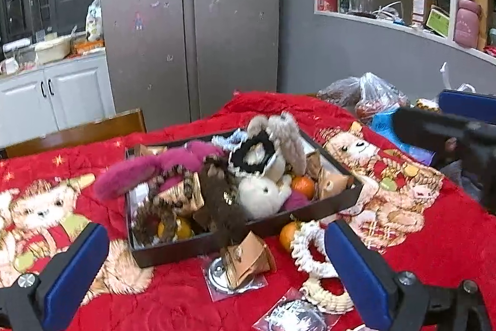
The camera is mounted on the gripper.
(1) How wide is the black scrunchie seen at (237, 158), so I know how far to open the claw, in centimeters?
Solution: 5.2 cm
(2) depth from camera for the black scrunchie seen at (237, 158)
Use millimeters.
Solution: 325 mm, roughly.
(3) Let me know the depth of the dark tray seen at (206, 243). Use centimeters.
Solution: It's 27.6 cm away.
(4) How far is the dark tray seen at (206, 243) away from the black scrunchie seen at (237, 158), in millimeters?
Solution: About 110 mm apart.
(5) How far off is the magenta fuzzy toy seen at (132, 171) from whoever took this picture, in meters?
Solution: About 0.314 m from the camera.
